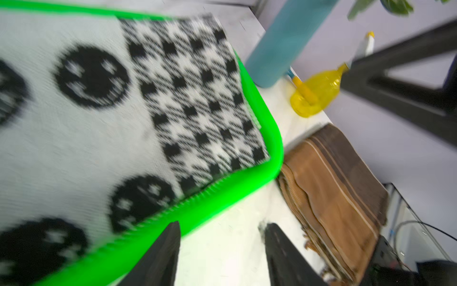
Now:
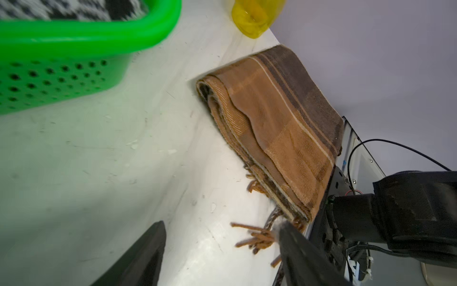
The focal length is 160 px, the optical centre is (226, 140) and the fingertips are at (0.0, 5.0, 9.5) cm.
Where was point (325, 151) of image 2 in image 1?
[368, 224]
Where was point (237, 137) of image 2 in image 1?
[297, 206]
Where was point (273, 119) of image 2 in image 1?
[324, 193]
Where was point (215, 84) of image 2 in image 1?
[285, 169]
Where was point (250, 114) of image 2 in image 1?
[308, 190]
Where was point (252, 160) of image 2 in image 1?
[308, 224]
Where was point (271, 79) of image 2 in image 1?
[323, 160]
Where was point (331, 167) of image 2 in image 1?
[374, 239]
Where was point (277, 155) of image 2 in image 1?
[327, 224]
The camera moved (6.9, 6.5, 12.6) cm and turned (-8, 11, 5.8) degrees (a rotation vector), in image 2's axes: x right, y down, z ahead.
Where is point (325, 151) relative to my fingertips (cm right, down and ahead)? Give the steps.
In image 1: (368, 224)
Lens distortion: small, but non-square pixels can throw off triangulation
Depth ≈ 26.4 cm
Right of the camera = (x - centre x) · depth / focal length = (325 - 226) · 26.4 / 160 = 16.3 cm
Down from the camera = (y - centre y) · depth / focal length = (151 - 140) · 26.4 / 160 = 1.8 cm
From the fingertips = (right, down, depth) - fingertips = (16.3, 1.8, 26.4) - (0.0, 5.0, 9.5) = (16.3, -3.2, 16.9) cm
Would closing now pinch that exact spot? no
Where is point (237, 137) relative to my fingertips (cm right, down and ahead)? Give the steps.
In image 1: (297, 206)
Lens distortion: small, but non-square pixels can throw off triangulation
Depth ≈ 21.0 cm
Right of the camera = (x - centre x) · depth / focal length = (237 - 226) · 21.0 / 160 = 1.4 cm
Down from the camera = (y - centre y) · depth / focal length = (137 - 140) · 21.0 / 160 = -0.4 cm
From the fingertips = (right, down, depth) - fingertips = (1.4, -0.4, 21.0) - (0.0, 5.0, 9.5) = (1.4, -5.4, 11.5) cm
Would closing now pinch that exact spot? no
